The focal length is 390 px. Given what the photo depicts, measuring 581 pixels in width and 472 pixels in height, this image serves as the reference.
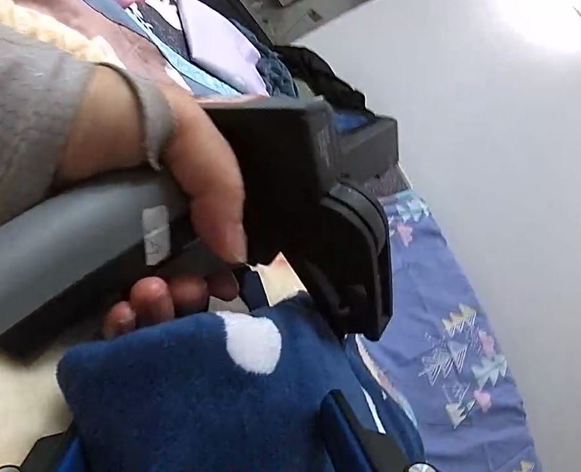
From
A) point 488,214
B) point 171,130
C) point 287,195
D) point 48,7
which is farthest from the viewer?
point 488,214

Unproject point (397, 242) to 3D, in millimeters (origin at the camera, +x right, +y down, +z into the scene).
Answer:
(344, 13, 1206)

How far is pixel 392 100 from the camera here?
1.541 metres

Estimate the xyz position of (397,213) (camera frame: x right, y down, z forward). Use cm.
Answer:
(35.6, -8.1, 124.8)

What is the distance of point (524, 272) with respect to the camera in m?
1.219

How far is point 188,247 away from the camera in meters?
0.134

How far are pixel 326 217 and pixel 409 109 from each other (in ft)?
5.061

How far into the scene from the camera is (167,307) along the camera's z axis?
123 mm

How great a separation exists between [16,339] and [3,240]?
0.029m

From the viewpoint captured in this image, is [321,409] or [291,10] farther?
[291,10]

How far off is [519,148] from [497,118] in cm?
15.2

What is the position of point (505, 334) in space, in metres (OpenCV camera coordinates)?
(0.770, 0.301, 1.178)

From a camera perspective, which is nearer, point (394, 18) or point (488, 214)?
point (488, 214)

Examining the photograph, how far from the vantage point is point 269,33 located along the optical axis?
3.450 metres

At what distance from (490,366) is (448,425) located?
24.0 centimetres

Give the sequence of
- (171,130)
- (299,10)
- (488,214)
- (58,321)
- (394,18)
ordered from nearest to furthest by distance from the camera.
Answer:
(58,321), (171,130), (488,214), (394,18), (299,10)

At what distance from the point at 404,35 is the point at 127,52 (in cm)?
162.3

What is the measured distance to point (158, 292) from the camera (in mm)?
119

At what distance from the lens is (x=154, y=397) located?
86mm

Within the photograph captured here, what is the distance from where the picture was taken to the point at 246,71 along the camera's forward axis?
79.3cm

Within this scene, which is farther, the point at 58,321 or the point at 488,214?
the point at 488,214

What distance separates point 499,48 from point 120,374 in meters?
1.965

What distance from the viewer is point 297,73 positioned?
1.433m
